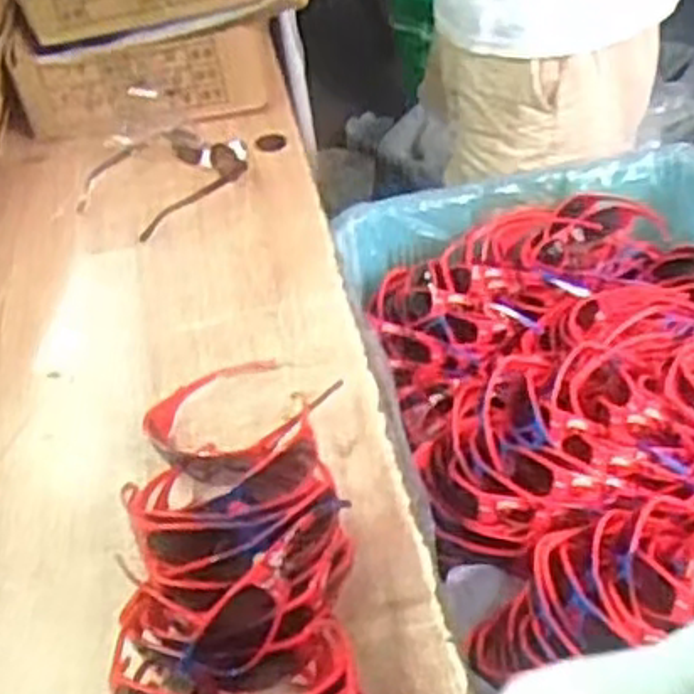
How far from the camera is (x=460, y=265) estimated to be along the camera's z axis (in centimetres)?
109.5

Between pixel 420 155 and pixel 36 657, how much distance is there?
1450mm

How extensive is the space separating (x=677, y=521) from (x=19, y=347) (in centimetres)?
60.3

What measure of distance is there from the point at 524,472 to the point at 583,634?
6.08 inches

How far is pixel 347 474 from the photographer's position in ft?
2.560

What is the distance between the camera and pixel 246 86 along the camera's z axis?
48.34 inches

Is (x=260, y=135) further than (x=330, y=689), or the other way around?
(x=260, y=135)

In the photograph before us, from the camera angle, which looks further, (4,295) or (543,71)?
(543,71)

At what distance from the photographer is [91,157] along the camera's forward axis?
1.149 meters

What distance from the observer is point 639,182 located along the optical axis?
1126mm

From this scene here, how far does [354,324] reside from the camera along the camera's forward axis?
92.4 centimetres

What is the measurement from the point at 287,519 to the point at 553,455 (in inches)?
10.31

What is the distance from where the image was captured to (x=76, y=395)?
891 mm

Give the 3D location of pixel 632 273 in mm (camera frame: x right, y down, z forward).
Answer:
(320, -82, 1105)

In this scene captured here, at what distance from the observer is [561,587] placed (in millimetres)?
741

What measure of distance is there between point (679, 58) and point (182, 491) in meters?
1.735

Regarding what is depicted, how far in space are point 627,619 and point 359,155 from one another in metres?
2.108

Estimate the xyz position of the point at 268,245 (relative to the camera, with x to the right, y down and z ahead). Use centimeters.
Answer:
(-7.9, -10.3, 102.7)

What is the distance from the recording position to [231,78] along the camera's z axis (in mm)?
1211

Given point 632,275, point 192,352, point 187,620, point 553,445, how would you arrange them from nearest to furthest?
point 187,620, point 553,445, point 192,352, point 632,275

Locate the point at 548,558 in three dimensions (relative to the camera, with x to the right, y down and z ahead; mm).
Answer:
(156, 164, 765)

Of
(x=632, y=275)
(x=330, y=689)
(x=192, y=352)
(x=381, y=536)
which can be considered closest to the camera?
(x=330, y=689)

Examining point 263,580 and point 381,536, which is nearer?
point 263,580
